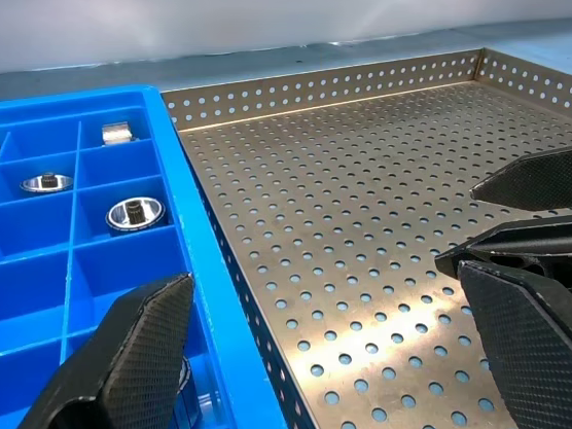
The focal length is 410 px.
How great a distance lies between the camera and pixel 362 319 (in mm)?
217

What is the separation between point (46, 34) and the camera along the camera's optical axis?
49.8 centimetres

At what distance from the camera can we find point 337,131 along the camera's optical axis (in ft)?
1.313

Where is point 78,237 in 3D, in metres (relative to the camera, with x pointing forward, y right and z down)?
(0.210, -0.107, 0.012)

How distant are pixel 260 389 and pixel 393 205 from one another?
21.3cm

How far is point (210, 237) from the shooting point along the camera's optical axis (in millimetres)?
172

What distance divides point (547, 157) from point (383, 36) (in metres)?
0.532

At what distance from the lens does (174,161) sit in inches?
8.92

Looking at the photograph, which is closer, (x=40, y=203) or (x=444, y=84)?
(x=40, y=203)

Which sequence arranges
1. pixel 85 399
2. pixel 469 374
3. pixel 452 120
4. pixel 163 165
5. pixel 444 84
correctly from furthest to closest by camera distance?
pixel 444 84 → pixel 452 120 → pixel 163 165 → pixel 469 374 → pixel 85 399

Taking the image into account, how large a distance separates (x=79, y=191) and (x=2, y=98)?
319mm

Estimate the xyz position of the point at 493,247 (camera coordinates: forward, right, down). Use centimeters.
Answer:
(13.4, 6.9, 1.1)

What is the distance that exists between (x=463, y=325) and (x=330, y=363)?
0.249 ft

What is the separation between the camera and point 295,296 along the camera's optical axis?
0.229 metres

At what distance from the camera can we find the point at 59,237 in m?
0.246

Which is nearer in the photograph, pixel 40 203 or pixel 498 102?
pixel 40 203

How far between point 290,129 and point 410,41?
353 millimetres

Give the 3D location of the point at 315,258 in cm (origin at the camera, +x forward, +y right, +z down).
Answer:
(25.5, 1.8, 2.8)

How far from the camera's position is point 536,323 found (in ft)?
0.238

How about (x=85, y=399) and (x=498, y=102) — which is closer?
(x=85, y=399)

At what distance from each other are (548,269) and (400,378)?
0.090 m

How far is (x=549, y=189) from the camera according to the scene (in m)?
0.190

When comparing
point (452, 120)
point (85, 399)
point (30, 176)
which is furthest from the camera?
point (452, 120)
